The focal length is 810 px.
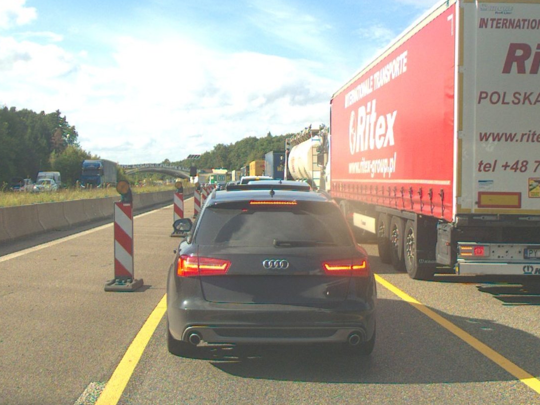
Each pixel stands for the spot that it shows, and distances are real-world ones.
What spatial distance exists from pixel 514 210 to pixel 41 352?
241 inches

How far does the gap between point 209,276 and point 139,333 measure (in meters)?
1.93

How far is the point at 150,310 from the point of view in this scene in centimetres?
969

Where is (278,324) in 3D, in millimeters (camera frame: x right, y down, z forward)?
(64, 911, 6383)

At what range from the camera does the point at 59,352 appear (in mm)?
7338

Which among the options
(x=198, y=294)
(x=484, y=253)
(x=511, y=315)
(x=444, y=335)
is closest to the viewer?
(x=198, y=294)

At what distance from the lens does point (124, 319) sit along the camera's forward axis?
9.06 metres

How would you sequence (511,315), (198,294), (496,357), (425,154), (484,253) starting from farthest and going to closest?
(425,154) > (484,253) > (511,315) > (496,357) > (198,294)

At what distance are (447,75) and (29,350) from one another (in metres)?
6.50

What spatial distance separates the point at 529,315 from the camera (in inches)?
387

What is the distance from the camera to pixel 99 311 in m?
9.56

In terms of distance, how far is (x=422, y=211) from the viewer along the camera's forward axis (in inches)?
488

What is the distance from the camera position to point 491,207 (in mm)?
10283

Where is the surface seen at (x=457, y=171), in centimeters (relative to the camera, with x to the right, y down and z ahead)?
(242, -38, 1044)

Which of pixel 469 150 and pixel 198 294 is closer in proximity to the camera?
pixel 198 294

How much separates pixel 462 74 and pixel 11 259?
9.71m

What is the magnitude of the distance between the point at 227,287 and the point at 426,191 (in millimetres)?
6289

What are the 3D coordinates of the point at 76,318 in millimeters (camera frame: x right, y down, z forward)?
(-2167, 1235, 9097)

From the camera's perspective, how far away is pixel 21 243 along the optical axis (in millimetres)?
20089

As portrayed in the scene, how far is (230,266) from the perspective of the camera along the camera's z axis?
255 inches

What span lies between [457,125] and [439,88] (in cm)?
120

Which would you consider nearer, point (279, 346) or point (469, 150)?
point (279, 346)

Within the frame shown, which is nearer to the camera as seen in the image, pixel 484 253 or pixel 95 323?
pixel 95 323
